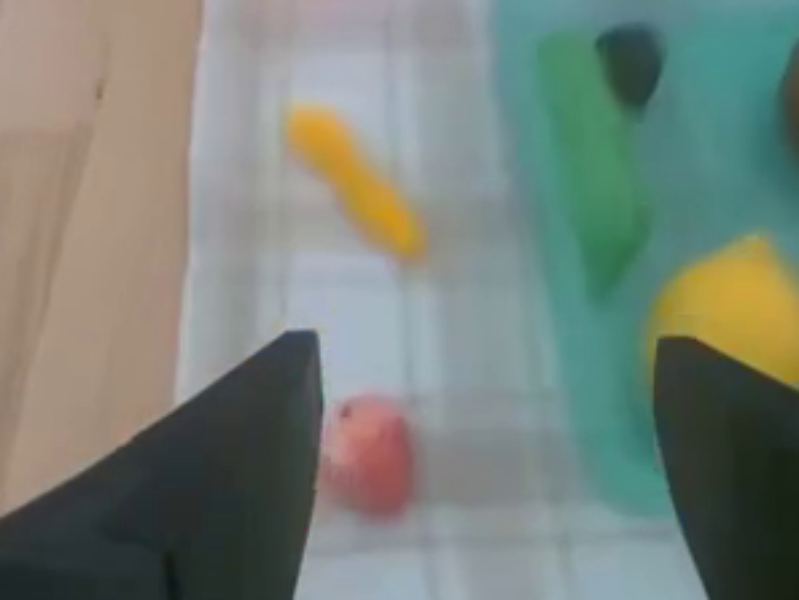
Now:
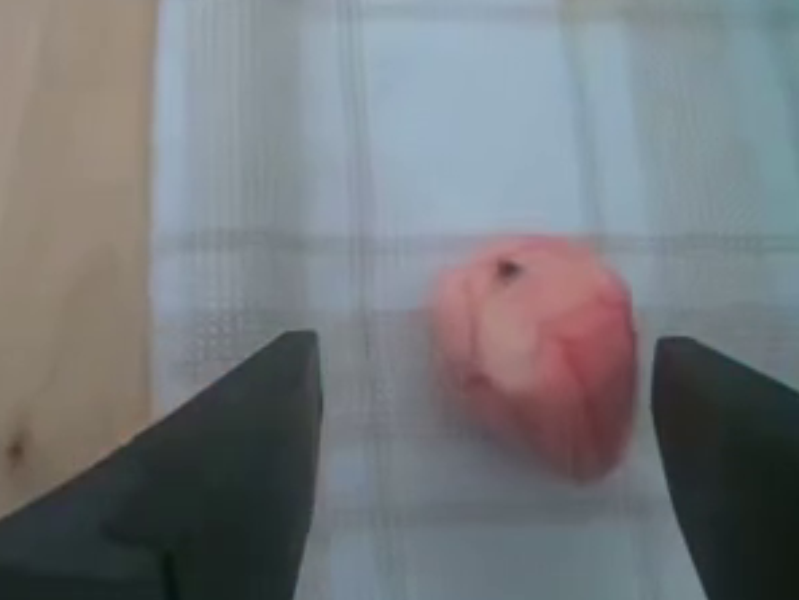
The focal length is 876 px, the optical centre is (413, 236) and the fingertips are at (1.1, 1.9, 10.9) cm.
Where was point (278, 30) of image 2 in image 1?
[246, 294]
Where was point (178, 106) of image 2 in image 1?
[191, 335]
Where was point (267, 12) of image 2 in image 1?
[240, 285]
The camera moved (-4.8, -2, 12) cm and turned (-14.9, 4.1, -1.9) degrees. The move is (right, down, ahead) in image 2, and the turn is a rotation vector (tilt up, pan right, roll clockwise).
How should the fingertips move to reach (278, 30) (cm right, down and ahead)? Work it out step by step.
Same point in image 1: (246, 294)
Lens distortion: small
Without the rotation = (246, 294) rotated by (14.9, -4.1, 1.9) degrees = (178, 56)
Shift in x = 178 - 278 = -100 px
Pixels from centre = 178 - 413 = -235 px
Depth = (focal length * move right - pixels from centre * move ahead) / shift = (876 * (-4.8) - (-235) * 12) / (-100) = (-4204.8 - (-2820)) / (-100) = -1384.8 / (-100) = 13.8 cm
Right of the camera = (x - centre x) * depth / focal length = (278 - 413) * 13.8 / 876 = -2.1 cm
Down from the camera = (y - centre y) * depth / focal length = (30 - 236) * 13.8 / 876 = -3.2 cm
From the fingertips = (right, down, depth) - fingertips = (-2.1, -3.2, 13.8) - (1.1, 1.9, 10.9) = (-3.2, -5.1, 2.9) cm
Between the fingers? no
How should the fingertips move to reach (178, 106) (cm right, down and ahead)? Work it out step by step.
Same point in image 1: (191, 335)
Lens distortion: small
Without the rotation = (191, 335) rotated by (14.9, -4.1, 1.9) degrees = (122, 97)
Shift in x = 122 - 178 = -56 px
Pixels from centre = 122 - 413 = -291 px
Depth = (focal length * move right - pixels from centre * move ahead) / shift = (876 * (-4.8) - (-291) * 12) / (-56) = (-4204.8 - (-3492)) / (-56) = -712.8 / (-56) = 12.7 cm
Right of the camera = (x - centre x) * depth / focal length = (178 - 413) * 12.7 / 876 = -3.4 cm
Down from the camera = (y - centre y) * depth / focal length = (106 - 236) * 12.7 / 876 = -1.9 cm
From the fingertips = (right, down, depth) - fingertips = (-3.4, -1.9, 12.7) - (1.1, 1.9, 10.9) = (-4.5, -3.8, 1.8) cm
Between the fingers? no
